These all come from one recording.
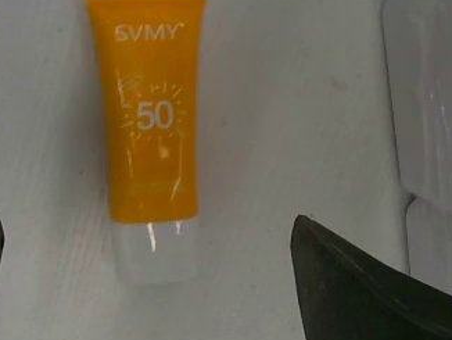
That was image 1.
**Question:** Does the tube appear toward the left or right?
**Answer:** Left.

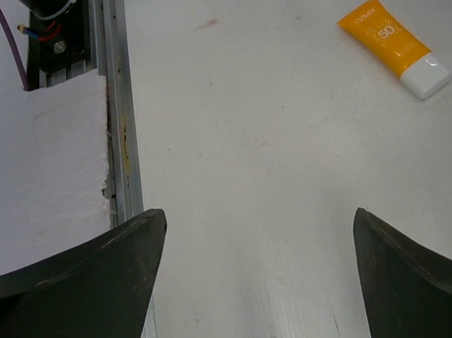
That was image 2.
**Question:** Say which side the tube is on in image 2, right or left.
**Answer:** Right.

